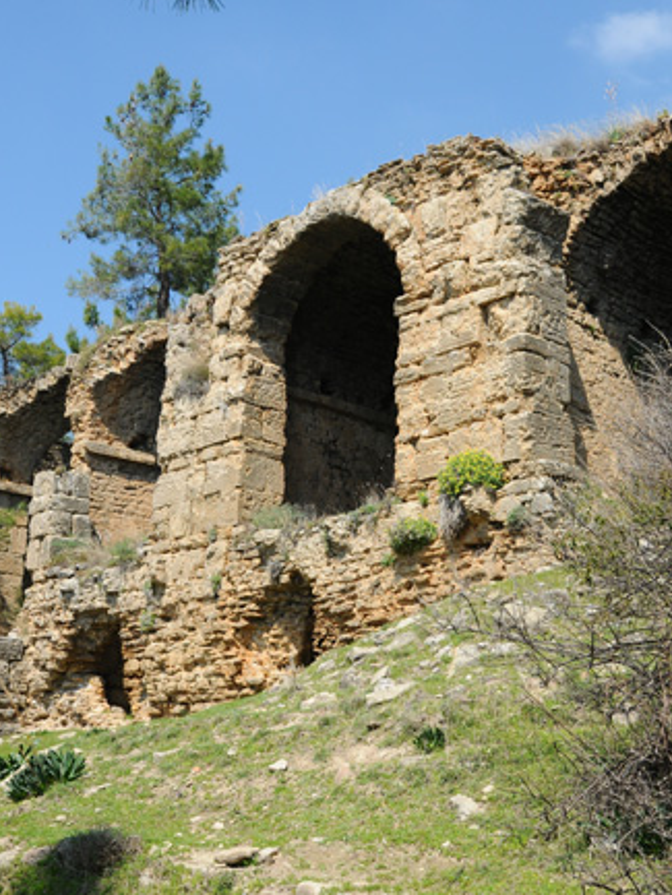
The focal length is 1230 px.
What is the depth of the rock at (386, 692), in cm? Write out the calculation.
Edge pixels: (365, 702), (413, 682)
Physical size: about 37.5 cm
Size in the image = sqrt((413 - 365)^2 + (702 - 682)^2) = 52 px
Depth = focal length * physical size / size in the image = 1230 * 37.5 / 52 = 887.0 cm
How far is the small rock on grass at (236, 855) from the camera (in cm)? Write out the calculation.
Edge pixels: (213, 860), (259, 854)
Physical size: about 25.2 cm
Size in the image = sqrt((259 - 213)^2 + (860 - 854)^2) = 46 px
Depth = focal length * physical size / size in the image = 1230 * 25.2 / 46 = 673.8 cm
